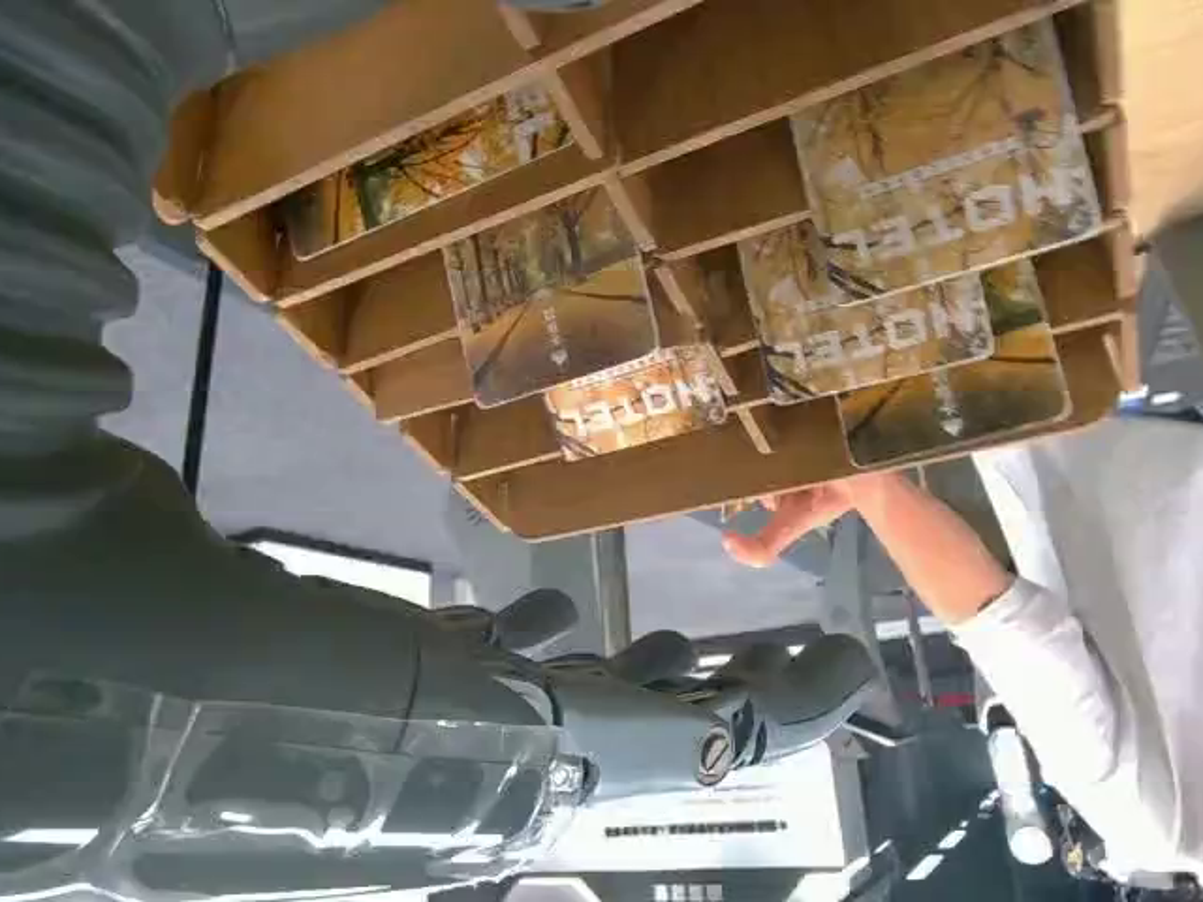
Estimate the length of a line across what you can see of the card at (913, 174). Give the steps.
Real size ≈ 5.6 cm
Endpoints: (810, 206), (1078, 124)
Size in pixels = sqrt((1078 - 810)^2 + (206 - 124)^2) = 280 px
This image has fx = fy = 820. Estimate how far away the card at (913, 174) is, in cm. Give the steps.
Depth = focal length * real size / size in pixels = 820 * 5.6 / 280 = 16.4 cm
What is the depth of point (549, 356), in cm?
20.7
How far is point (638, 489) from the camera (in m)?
0.264
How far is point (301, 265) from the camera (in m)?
0.214
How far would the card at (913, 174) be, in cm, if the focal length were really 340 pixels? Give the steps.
Depth = focal length * real size / size in pixels = 340 * 5.6 / 280 = 6.8 cm
